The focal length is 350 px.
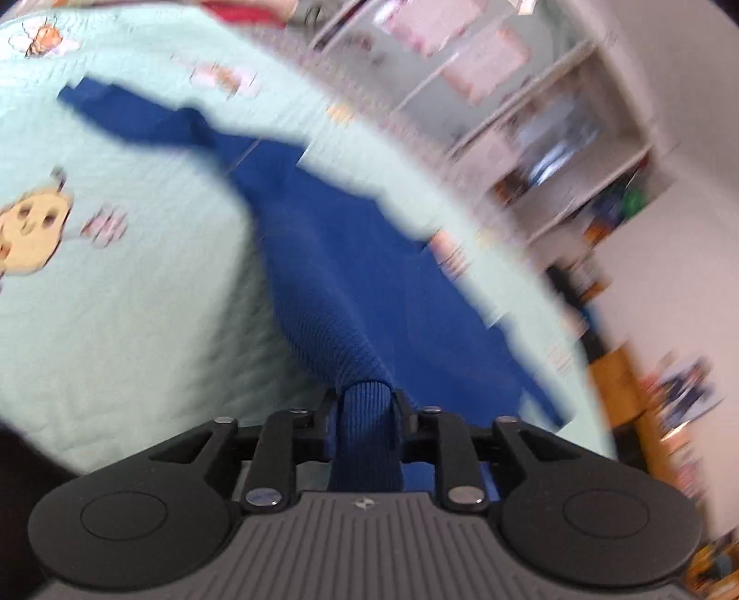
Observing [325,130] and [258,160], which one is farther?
[325,130]

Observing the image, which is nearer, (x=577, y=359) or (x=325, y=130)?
(x=325, y=130)

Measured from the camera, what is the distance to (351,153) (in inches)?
25.12

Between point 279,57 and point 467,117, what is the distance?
1.870m

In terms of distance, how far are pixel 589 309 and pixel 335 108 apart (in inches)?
87.08

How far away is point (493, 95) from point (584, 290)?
5.334 feet

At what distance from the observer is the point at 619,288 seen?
2081 mm

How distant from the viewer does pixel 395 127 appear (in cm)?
112.5

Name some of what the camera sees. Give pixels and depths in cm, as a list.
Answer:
- quilt (138, 285): 20.3 cm

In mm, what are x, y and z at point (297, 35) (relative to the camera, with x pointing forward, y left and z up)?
(1728, 448, 1882)

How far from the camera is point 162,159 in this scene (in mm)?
279

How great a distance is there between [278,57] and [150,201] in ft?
2.734

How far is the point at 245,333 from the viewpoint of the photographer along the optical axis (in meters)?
0.250

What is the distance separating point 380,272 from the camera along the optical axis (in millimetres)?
397

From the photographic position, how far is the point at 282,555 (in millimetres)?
46

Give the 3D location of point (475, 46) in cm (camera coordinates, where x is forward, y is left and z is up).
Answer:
(175.2, -77.0, 184.4)

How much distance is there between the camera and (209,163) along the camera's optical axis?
0.326 m

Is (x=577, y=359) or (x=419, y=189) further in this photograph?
(x=577, y=359)
